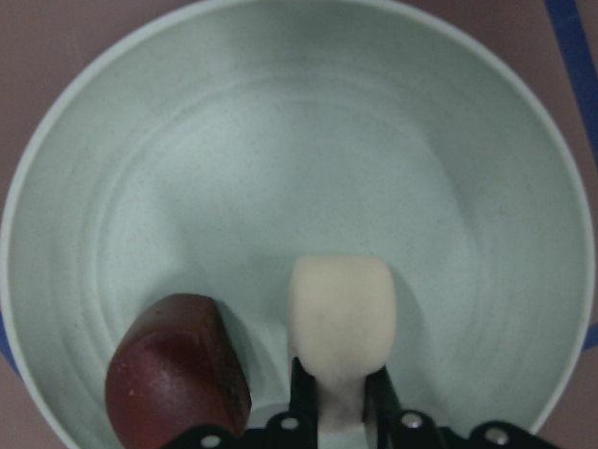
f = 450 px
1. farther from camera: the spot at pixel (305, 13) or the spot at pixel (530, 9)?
The spot at pixel (530, 9)
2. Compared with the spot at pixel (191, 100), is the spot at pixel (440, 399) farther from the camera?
Yes
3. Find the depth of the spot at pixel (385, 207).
0.17m
